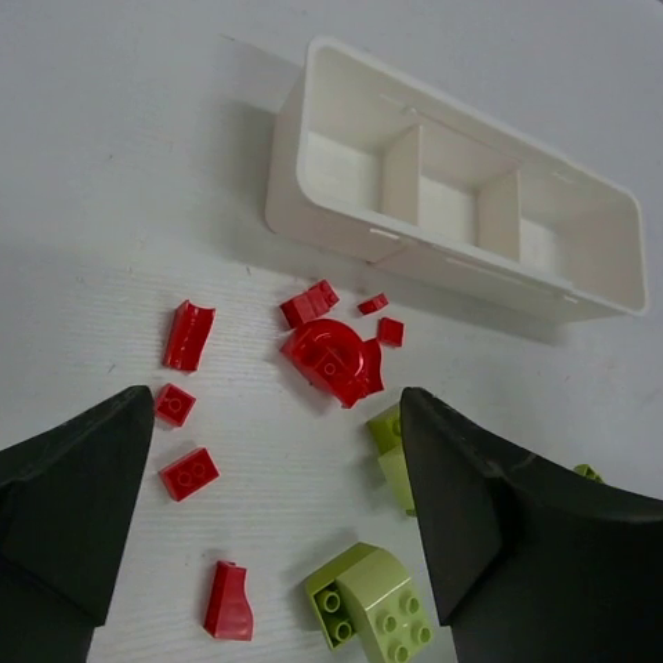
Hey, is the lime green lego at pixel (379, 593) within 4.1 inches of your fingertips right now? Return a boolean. false
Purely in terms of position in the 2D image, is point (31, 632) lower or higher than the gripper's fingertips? lower
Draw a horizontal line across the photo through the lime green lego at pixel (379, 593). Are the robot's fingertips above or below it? above
